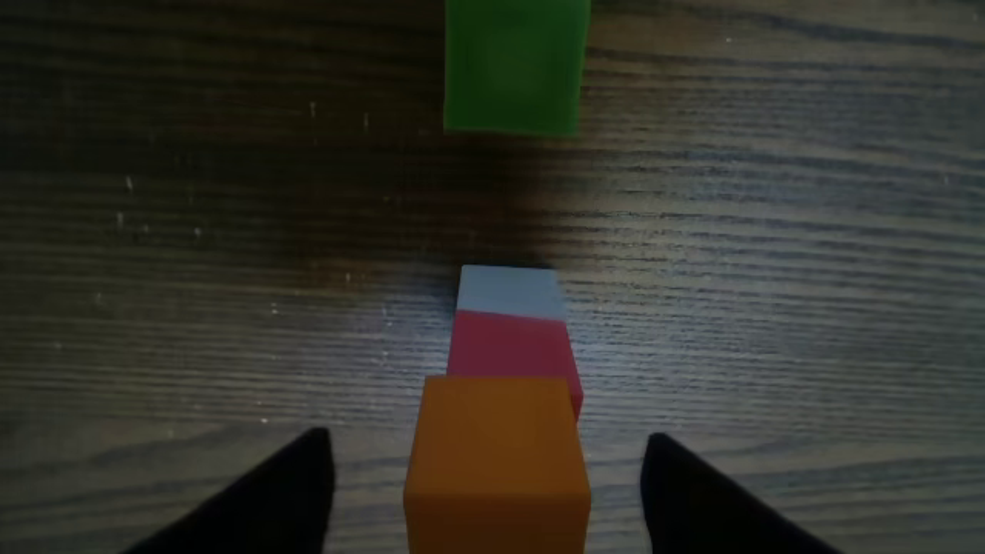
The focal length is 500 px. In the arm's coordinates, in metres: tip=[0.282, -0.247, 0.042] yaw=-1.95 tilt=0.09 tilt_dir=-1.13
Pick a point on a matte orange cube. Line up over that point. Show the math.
Matte orange cube: pixel (497, 494)
Going straight down, the gripper lands at: (482, 329)
Gap right in the image ≈ 0.002 m
Gap up in the image ≈ 0.016 m, after correcting for the viewing angle (in raw pixels, the point is below the landing spot)
Image right, in the arm's axes = (cos(yaw), sin(yaw)) = (cos(-1.95), sin(-1.95)) = (-0.370, -0.929)
Image up, in the arm's axes = (-sin(yaw), cos(yaw)) = (0.929, -0.370)
Move = gap right · image right + gap up · image up = 0.002 · (-0.370, -0.929) + 0.016 · (0.929, -0.370) = (0.014, -0.008) m
Goal = tip + move = (0.282, -0.247) + (0.014, -0.008) = (0.296, -0.255) m
Distance to move = √(0.014² + (-0.008)²) = 0.016 m
Lined up before moving (within 0.02 m)? 0.016 < 0.02, so yes
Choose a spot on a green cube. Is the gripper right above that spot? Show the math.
Green cube: pixel (514, 46)
Going straight down, the gripper lands at: (482, 329)
Gap right in the image ≈ 0.007 m
Gap up in the image ≈ 0.074 m
Image right, in the arm's axes = (cos(yaw), sin(yaw)) = (cos(-1.95), sin(-1.95)) = (-0.370, -0.929)
Image up, in the arm's axes = (-sin(yaw), cos(yaw)) = (0.929, -0.370)
Move = gap right · image right + gap up · image up = 0.007 · (-0.370, -0.929) + 0.074 · (0.929, -0.370) = (0.066, -0.034) m
Goal = tip + move = (0.282, -0.247) + (0.066, -0.034) = (0.348, -0.281) m
Distance to move = √(0.066² + (-0.034)²) = 0.074 m
Lined up (within 0.02 m)? 0.074 ≥ 0.02, so no
